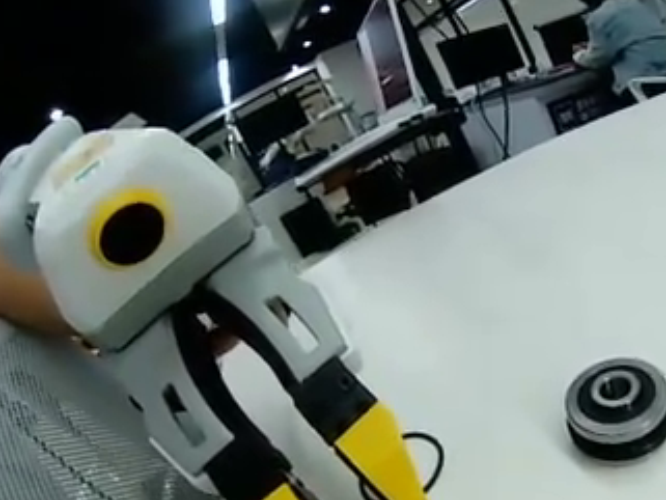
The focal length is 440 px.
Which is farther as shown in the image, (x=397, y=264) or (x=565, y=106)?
(x=565, y=106)

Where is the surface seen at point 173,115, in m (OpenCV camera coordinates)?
(-1.843, -1.627, 4.721)

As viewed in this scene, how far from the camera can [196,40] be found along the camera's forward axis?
3758 mm

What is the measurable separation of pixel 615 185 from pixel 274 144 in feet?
10.720

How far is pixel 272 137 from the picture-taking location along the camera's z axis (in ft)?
11.233

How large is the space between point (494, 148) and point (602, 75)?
0.706m

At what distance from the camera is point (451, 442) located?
176 millimetres

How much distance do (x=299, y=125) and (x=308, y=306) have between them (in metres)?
3.462

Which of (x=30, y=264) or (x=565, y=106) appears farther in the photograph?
(x=565, y=106)

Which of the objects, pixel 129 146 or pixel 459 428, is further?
pixel 459 428

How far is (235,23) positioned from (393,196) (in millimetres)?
2364

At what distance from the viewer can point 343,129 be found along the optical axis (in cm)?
450.3

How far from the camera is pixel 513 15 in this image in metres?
3.345

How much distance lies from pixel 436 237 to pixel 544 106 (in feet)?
5.889

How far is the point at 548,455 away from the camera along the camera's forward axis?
0.461ft

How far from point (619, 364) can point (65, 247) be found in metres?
0.200

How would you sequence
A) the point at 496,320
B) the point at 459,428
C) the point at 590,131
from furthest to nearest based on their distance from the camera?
the point at 590,131 > the point at 496,320 > the point at 459,428

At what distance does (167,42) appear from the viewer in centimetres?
355.2

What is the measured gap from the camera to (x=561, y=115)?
1866 millimetres

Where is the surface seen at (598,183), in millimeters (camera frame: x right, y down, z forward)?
(255, -79, 376)

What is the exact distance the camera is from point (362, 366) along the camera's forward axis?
28.0cm

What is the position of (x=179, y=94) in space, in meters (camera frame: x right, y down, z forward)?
(-1.681, -1.766, 4.431)

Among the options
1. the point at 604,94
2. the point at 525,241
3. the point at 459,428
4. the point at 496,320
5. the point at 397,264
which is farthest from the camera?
the point at 604,94
